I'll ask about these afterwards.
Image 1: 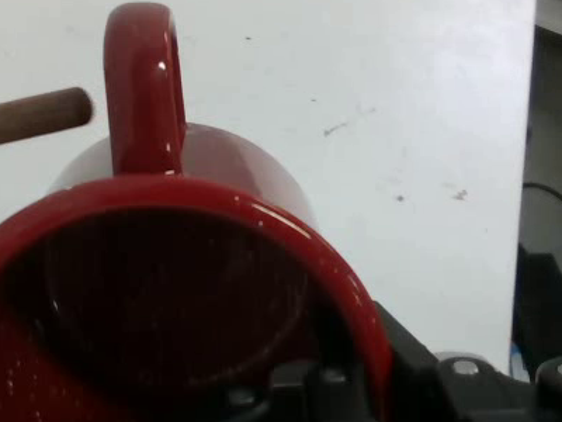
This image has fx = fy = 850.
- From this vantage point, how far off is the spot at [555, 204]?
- 141 centimeters.
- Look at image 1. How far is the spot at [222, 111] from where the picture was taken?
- 59 centimeters.
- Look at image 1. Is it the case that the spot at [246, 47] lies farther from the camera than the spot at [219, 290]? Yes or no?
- Yes.
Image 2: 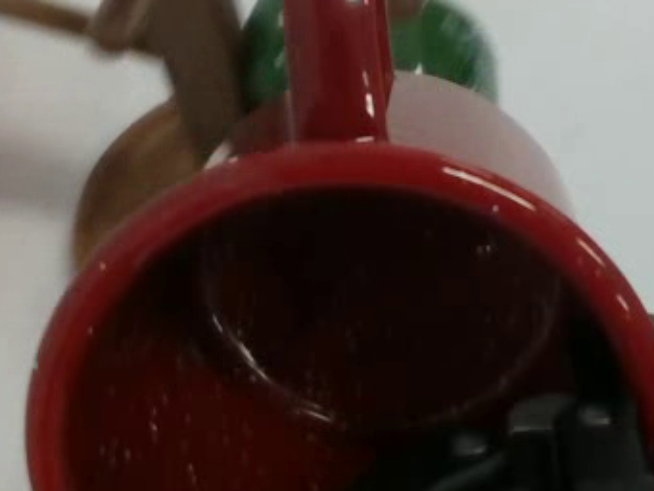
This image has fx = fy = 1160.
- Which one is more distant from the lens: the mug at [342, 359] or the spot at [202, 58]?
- The spot at [202, 58].
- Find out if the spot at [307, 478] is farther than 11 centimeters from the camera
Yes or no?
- Yes.
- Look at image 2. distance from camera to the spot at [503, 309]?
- 22 centimeters.
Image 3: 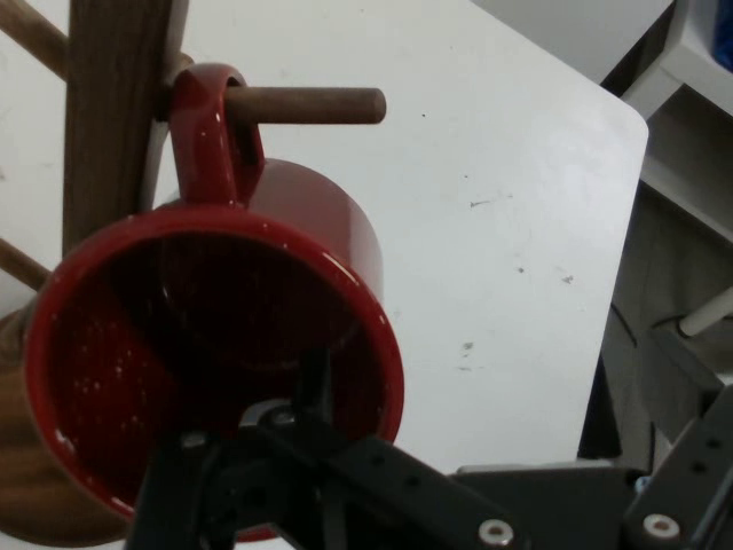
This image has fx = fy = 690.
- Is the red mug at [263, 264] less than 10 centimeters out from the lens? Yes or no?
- No.
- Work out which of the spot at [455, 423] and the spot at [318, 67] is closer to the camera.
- The spot at [455, 423].
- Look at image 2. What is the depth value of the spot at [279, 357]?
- 23 centimeters.
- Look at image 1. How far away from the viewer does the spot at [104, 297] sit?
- 22 centimeters.
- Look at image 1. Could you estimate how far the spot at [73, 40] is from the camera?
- 59 centimeters.
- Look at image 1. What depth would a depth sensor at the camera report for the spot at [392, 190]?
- 59 centimeters.
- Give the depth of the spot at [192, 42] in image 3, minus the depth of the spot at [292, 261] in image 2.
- 34 centimeters.
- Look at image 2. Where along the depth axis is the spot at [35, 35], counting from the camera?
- 51 centimeters.
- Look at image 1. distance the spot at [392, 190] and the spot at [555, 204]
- 89 centimeters.
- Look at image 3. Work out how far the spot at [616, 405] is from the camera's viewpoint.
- 127 centimeters.
